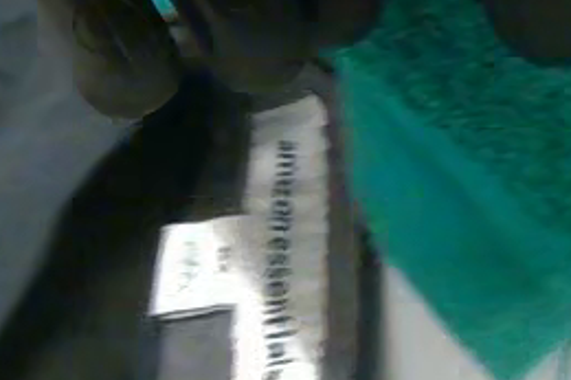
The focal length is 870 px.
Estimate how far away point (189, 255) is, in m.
0.168
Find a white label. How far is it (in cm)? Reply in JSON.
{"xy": [200, 251], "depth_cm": 16.8}
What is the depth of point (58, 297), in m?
0.161
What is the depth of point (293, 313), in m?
0.154
